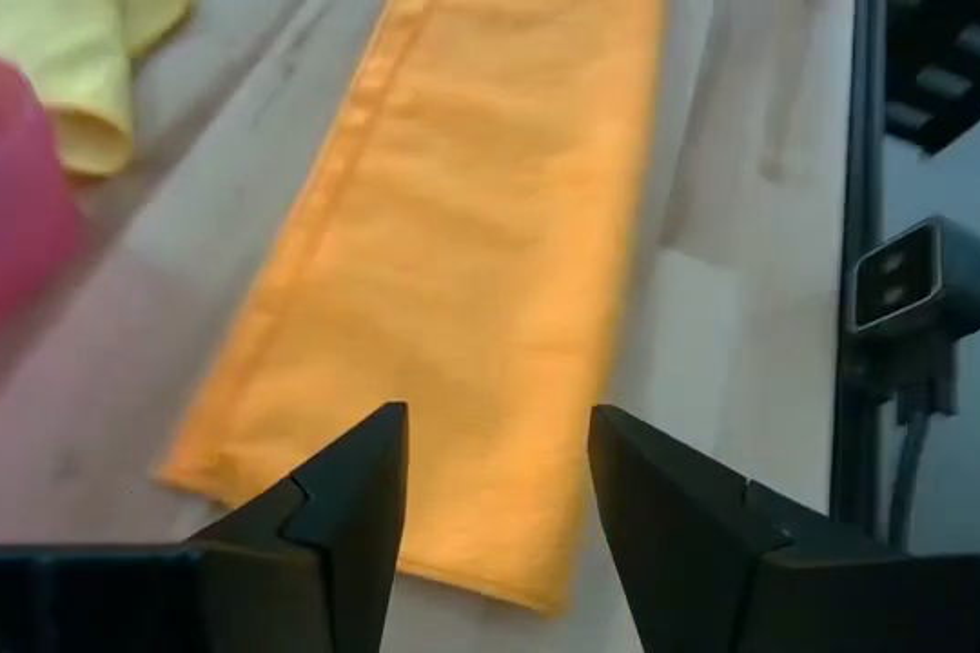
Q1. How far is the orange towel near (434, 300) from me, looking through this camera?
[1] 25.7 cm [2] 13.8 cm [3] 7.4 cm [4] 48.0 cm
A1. [1]

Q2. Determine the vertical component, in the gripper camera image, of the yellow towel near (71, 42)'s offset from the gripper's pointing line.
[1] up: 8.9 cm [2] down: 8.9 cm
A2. [1]

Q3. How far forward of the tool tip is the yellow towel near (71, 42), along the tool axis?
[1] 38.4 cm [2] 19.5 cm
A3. [2]

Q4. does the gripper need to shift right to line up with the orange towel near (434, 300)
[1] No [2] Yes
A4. [1]

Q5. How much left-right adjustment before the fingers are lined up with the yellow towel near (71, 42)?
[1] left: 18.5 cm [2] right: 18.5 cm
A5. [1]

